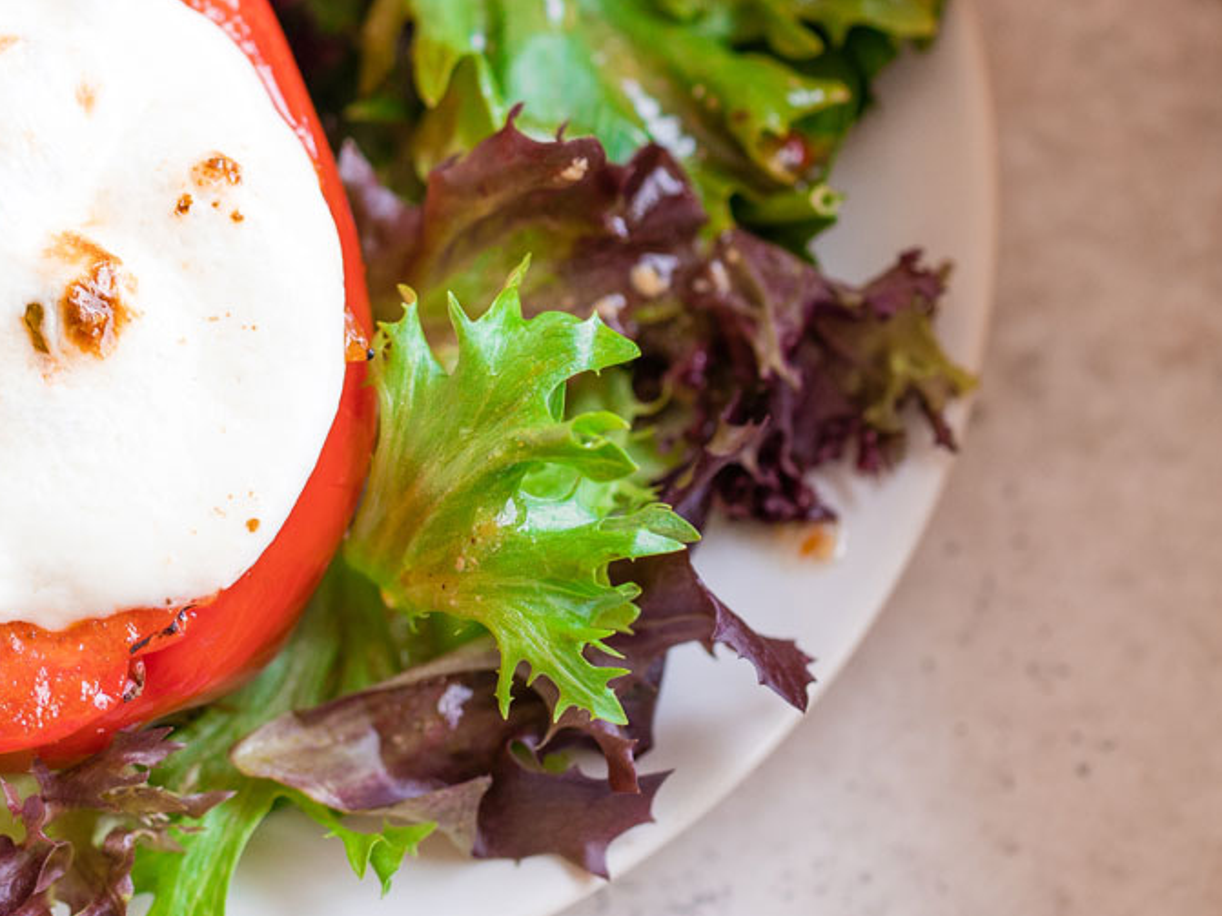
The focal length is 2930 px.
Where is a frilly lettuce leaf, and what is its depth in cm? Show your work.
Location: (689, 315)
Edge pixels: (352, 153), (946, 441)
Apparent size = √((946 − 352)² + (441 − 153)²) = 660 px
True size ≈ 6.9 cm
Depth = focal length × true size ÷ apparent size = 2930 × 6.9 ÷ 660 = 30.6 cm
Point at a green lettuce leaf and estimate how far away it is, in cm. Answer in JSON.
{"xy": [600, 50], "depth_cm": 32.2}
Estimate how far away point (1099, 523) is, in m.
0.335
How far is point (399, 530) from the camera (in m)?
0.285
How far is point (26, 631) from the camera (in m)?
0.268
